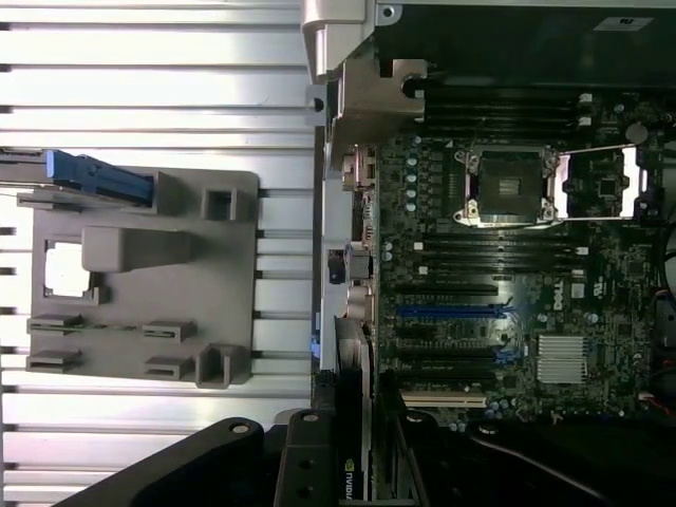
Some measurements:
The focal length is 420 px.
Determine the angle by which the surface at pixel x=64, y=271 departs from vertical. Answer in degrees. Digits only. 89
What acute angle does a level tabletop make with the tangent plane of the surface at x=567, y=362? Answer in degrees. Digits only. 1
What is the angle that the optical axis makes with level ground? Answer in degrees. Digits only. 88
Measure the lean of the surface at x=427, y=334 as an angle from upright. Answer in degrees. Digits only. 88
